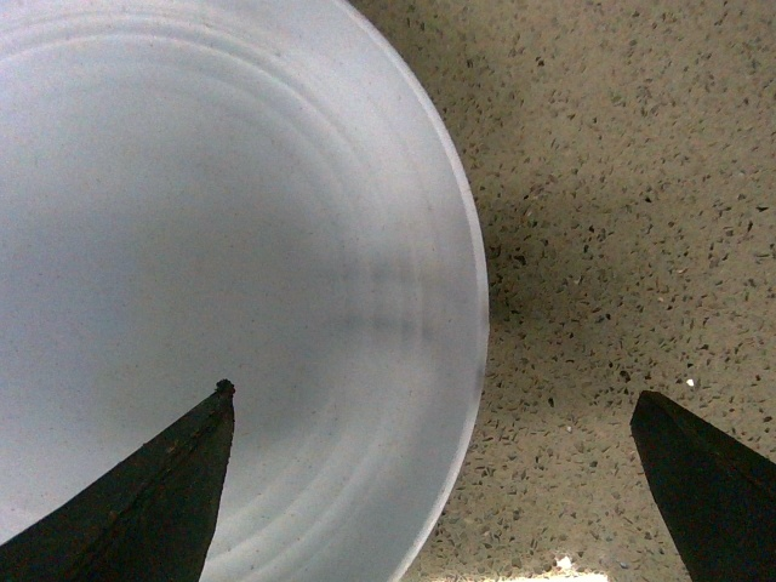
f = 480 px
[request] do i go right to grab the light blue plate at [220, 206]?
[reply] No
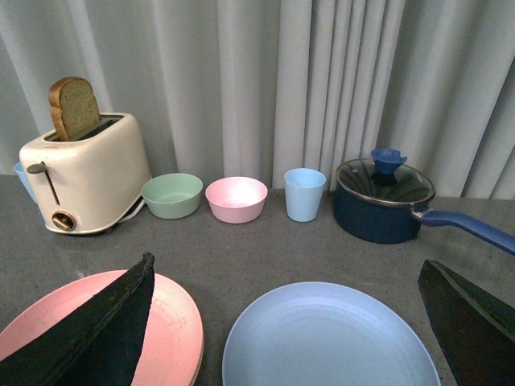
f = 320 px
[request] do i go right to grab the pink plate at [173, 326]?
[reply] No
